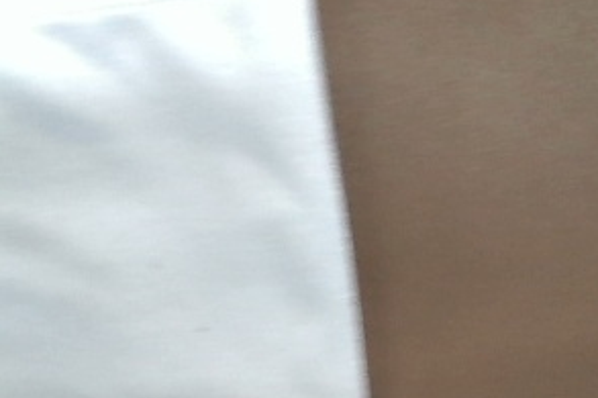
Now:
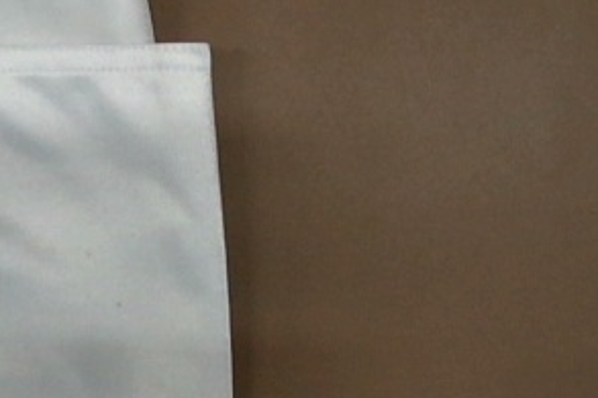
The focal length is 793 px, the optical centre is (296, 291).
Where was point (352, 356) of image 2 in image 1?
[529, 371]
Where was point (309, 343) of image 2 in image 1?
[469, 360]
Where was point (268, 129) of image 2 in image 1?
[395, 66]
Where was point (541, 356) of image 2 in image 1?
out of view
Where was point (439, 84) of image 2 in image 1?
out of view
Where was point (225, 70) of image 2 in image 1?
out of view
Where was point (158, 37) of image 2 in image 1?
out of view
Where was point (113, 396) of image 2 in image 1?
out of view
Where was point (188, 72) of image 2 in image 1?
out of view
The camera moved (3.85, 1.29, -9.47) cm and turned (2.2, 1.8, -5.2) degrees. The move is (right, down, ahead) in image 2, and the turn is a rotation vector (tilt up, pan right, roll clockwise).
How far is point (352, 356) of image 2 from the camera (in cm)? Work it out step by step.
Same point in image 1: (529, 371)
Lens distortion: small
With the camera's turn undone = (529, 371) rotated by (-2.2, -1.8, 5.2) degrees = (494, 421)
Disparity in x = 494 - 352 = 142 px
Pixels from centre = 494 - 296 = 198 px
Depth = (focal length × move right - pixels from centre × move ahead) / disparity = (793 × 3.85 - 198 × (-9.47)) / 142 = (3053.05 - (-1875.06)) / 142 = 4928.11 / 142 = 34.7 cm
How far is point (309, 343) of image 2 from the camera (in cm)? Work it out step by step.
Same point in image 1: (469, 360)
Lens distortion: small
With the camera's turn undone = (469, 360) rotated by (-2.2, -1.8, 5.2) degrees = (435, 405)
Disparity in x = 435 - 309 = 126 px
Pixels from centre = 435 - 296 = 139 px
Depth = (focal length × move right - pixels from centre × move ahead) / disparity = (793 × 3.85 - 139 × (-9.47)) / 126 = (3053.05 - (-1316.33)) / 126 = 4369.38 / 126 = 34.7 cm
